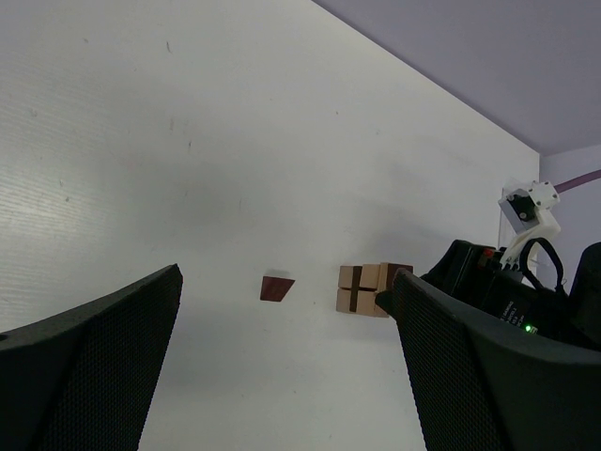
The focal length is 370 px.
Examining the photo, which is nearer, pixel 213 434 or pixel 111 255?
pixel 111 255

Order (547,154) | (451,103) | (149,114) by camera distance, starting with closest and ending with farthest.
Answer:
(149,114), (451,103), (547,154)

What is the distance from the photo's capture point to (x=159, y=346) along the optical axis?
0.13 m

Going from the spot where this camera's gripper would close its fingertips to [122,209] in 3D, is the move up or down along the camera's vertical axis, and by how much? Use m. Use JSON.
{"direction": "up", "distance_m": 0.036}

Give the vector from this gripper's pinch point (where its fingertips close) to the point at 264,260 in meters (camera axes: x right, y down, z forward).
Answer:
(-0.036, 0.022, 0.300)

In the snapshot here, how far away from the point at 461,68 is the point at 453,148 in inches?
5.45

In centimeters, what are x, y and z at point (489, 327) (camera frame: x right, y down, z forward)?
(4.5, 2.3, 8.6)

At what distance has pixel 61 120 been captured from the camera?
0.34 metres

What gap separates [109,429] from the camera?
0.10 metres

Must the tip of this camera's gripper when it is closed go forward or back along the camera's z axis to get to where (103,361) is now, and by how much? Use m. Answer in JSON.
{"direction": "back", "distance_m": 0.058}

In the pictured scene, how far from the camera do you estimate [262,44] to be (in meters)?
0.47

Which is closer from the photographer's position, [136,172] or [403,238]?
[136,172]

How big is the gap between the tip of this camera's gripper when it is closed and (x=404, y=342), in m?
0.05

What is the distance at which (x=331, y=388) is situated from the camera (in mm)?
491

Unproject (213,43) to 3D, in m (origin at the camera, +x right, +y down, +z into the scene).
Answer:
(-0.101, -0.217, 0.431)

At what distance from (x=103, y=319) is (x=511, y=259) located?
1.095 ft

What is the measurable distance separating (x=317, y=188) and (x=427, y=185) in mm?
234

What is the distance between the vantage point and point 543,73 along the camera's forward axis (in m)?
0.60

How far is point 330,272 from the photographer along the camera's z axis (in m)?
0.50

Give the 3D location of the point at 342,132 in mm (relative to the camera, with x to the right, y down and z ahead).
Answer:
(62, -138, 531)

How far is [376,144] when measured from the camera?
22.30 inches

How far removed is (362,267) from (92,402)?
40.8 cm

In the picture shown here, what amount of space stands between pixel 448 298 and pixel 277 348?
37.3 cm

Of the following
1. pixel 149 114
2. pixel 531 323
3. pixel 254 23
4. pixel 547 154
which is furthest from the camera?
pixel 547 154

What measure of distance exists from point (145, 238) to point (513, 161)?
0.77 meters

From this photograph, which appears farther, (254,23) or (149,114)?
(254,23)

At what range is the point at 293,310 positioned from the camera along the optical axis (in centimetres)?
46.7
